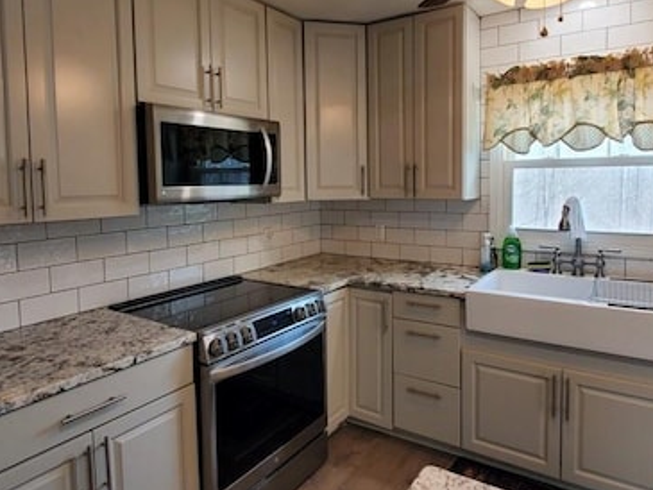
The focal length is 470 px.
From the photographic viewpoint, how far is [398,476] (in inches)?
91.8

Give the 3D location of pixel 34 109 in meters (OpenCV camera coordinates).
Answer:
(-0.95, -0.45, 1.57)

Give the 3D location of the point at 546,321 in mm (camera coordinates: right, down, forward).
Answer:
(947, 318, 1949)

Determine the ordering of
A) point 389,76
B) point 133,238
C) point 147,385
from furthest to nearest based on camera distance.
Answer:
point 389,76, point 133,238, point 147,385

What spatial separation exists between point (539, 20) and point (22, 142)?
2.45 metres

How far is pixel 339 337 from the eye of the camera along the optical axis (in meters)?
2.54

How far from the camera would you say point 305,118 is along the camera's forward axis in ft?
8.79

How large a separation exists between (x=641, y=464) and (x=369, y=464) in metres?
1.22

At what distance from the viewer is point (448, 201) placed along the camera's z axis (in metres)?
2.78

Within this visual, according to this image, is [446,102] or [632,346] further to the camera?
[446,102]

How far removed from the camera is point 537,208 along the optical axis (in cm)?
256

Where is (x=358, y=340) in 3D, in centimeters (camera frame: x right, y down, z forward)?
(19, 52, 261)

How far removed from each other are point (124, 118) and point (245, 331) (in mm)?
943

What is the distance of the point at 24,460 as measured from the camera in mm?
1366

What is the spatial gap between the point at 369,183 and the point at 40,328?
177 centimetres

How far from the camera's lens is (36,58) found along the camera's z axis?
1.56 metres

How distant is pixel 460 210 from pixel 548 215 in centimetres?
50

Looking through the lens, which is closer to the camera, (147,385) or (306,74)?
(147,385)

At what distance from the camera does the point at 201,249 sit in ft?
8.28

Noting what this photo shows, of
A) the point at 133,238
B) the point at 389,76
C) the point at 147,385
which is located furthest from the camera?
the point at 389,76

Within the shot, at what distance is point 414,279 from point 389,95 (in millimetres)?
1084

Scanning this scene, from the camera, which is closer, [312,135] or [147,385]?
[147,385]

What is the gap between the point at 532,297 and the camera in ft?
6.47
